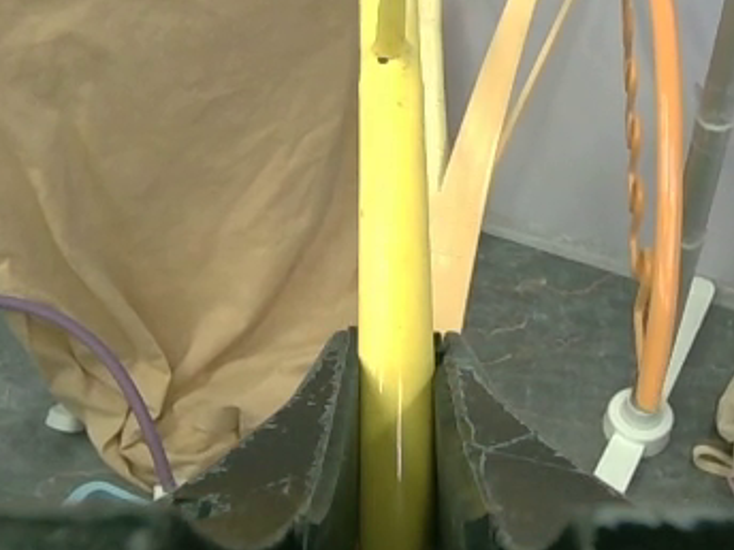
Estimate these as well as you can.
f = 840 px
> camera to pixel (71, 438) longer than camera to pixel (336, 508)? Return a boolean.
True
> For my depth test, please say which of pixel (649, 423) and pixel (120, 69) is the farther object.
Pixel (649, 423)
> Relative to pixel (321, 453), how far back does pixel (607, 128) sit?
67.0 centimeters
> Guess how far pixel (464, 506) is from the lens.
7.8 centimeters
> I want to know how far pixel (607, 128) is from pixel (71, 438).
56.8 centimeters
